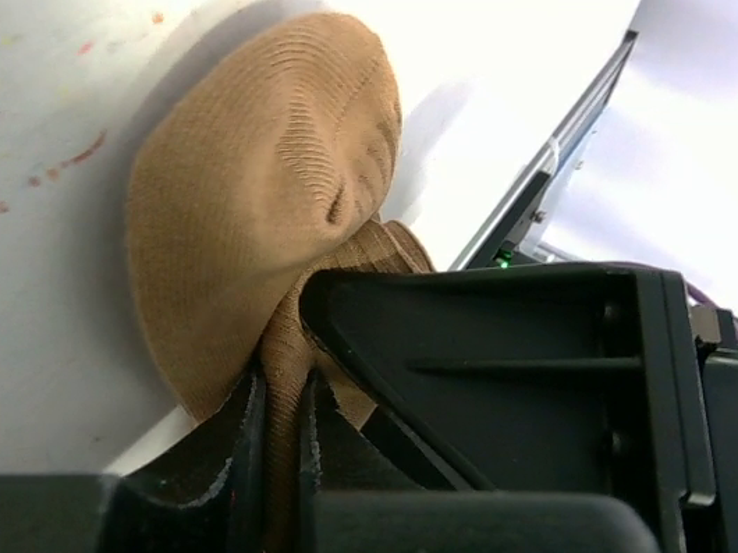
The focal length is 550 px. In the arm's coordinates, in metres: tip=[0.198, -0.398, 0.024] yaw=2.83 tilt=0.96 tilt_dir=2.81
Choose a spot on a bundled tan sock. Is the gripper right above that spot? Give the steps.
Bundled tan sock: pixel (262, 178)
Where the gripper would land: (243, 350)
Gap right in the image ≈ -0.002 m
Gap up in the image ≈ 0.068 m
Image right, in the arm's axes = (cos(yaw), sin(yaw)) = (cos(2.83), sin(2.83)) = (-0.952, 0.307)
Image up, in the arm's axes = (-sin(yaw), cos(yaw)) = (-0.307, -0.952)
Move = gap right × image right + gap up × image up = -0.002 × (-0.952, 0.307) + 0.068 × (-0.307, -0.952) = (-0.019, -0.065) m
Target = tip + move = (0.198, -0.398) + (-0.019, -0.065) = (0.179, -0.463) m
Length of the move = √((-0.019)² + (-0.065)²) = 0.068 m
Lined up (within 0.02 m)? 0.068 ≥ 0.02, so no
